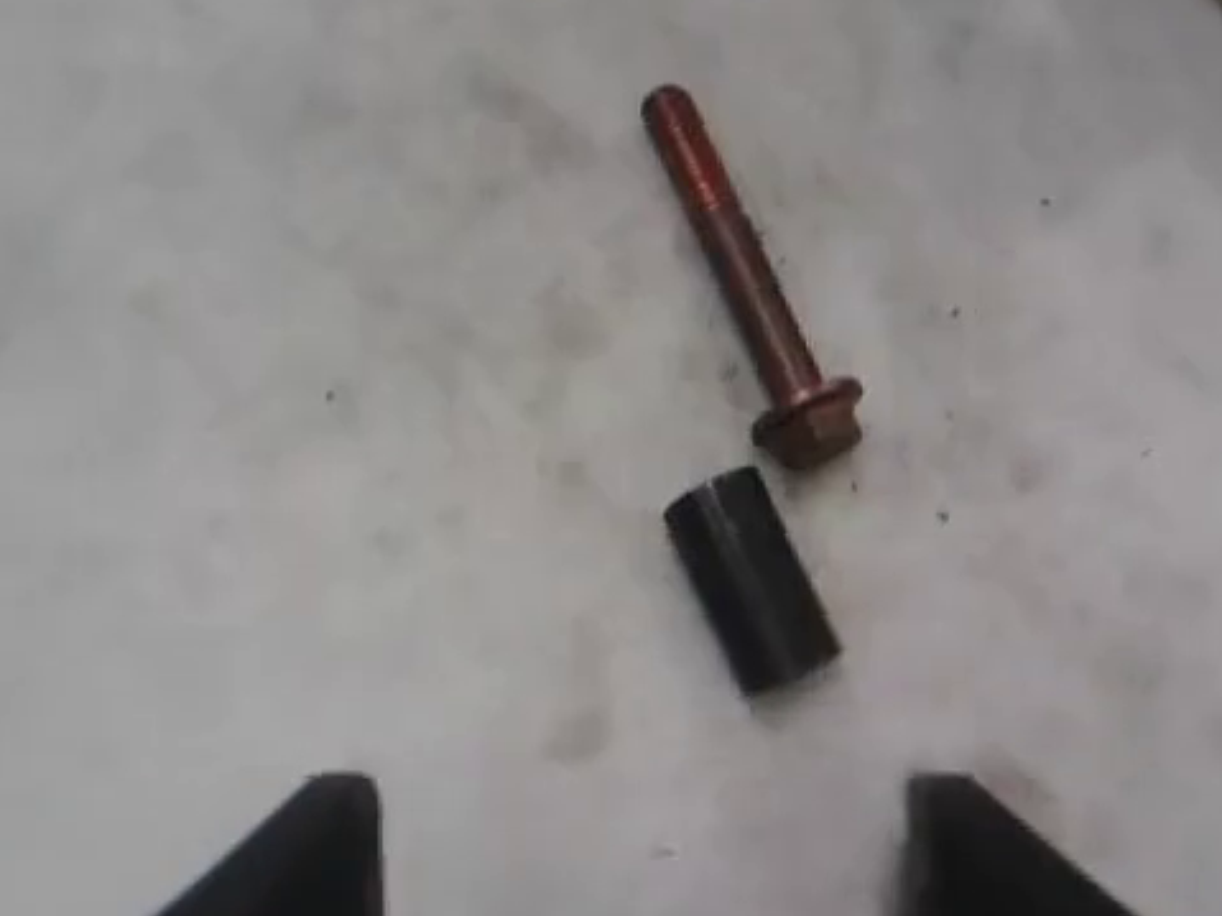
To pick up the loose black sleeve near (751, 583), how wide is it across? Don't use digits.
Two centimetres.
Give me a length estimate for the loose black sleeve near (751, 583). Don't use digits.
Four centimetres.
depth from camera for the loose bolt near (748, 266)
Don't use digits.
Twenty-three centimetres.
